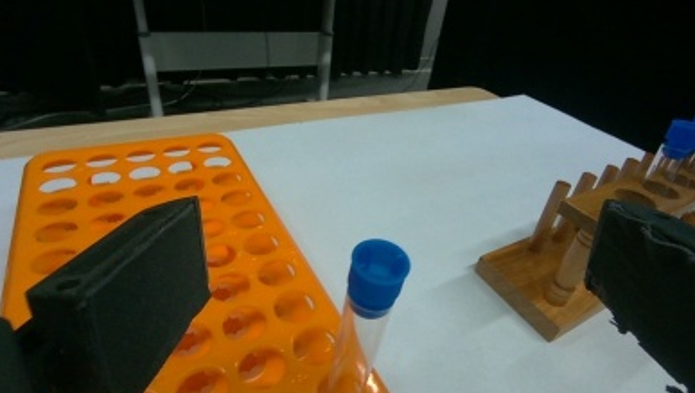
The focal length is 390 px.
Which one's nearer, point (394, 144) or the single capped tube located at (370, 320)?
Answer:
single capped tube located at (370, 320)
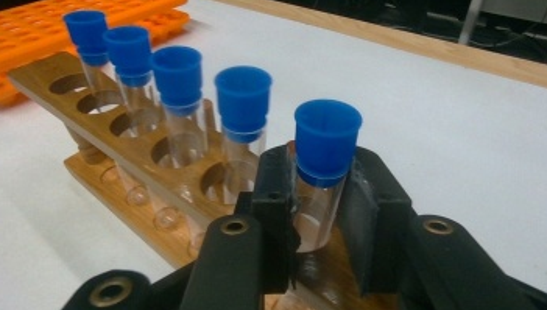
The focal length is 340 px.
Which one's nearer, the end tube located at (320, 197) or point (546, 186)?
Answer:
end tube located at (320, 197)
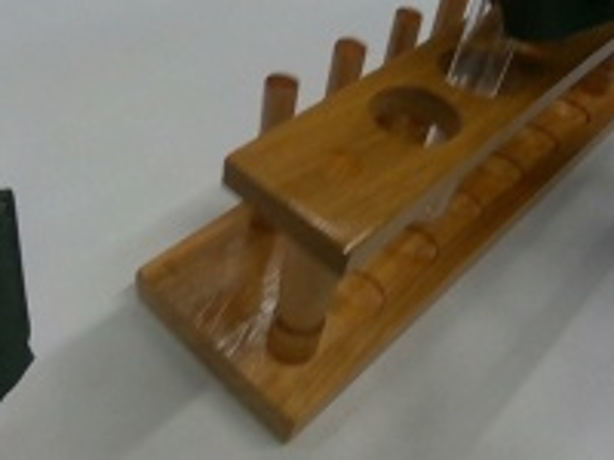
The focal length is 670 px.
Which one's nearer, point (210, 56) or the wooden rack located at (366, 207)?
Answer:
wooden rack located at (366, 207)
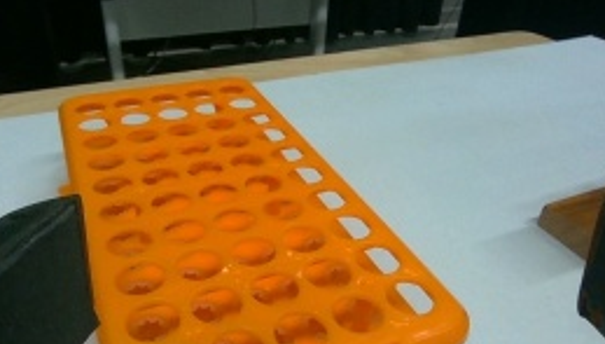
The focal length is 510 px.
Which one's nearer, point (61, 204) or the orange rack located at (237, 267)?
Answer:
point (61, 204)
